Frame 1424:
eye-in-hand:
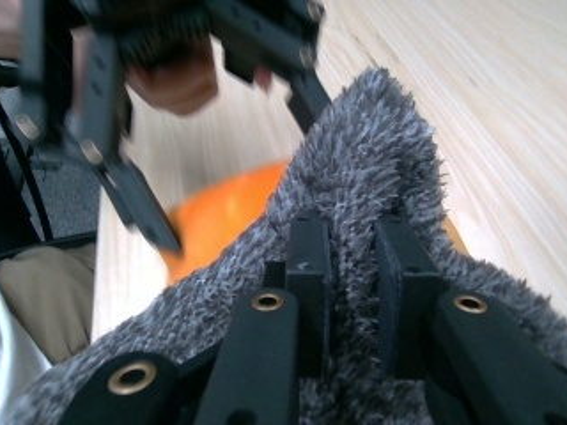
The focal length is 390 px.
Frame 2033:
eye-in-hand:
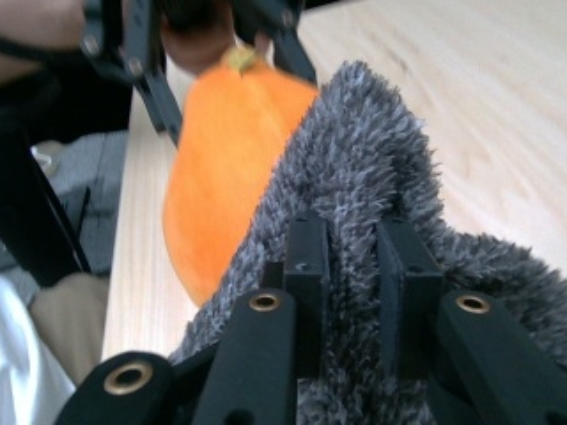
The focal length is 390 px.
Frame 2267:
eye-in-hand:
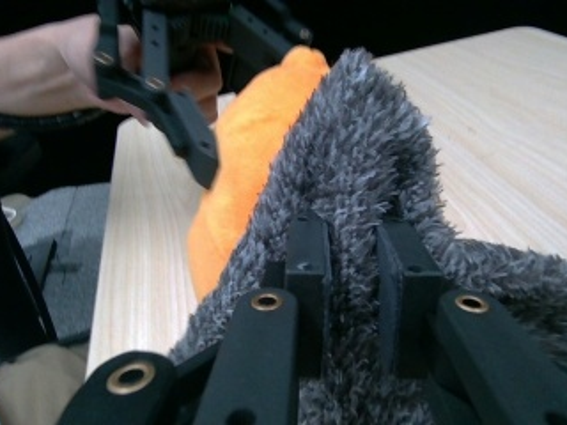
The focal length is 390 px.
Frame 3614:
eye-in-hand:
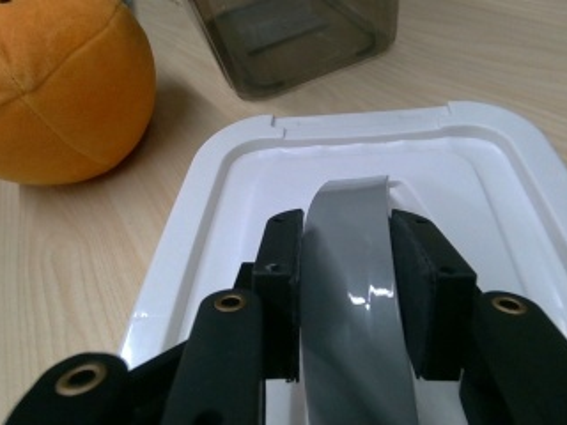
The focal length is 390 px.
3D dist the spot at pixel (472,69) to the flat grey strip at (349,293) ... 21.5 cm
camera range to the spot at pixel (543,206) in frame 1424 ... 26.7 cm
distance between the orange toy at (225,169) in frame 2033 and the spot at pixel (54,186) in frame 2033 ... 167.3 cm
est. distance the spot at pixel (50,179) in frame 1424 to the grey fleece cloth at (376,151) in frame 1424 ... 142.0 cm
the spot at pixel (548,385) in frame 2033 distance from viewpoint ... 4.8 cm
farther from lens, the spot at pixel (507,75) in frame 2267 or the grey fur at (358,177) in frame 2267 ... the spot at pixel (507,75) in frame 2267
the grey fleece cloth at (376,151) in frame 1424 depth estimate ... 9.3 cm
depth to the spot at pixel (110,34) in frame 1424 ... 14.6 cm
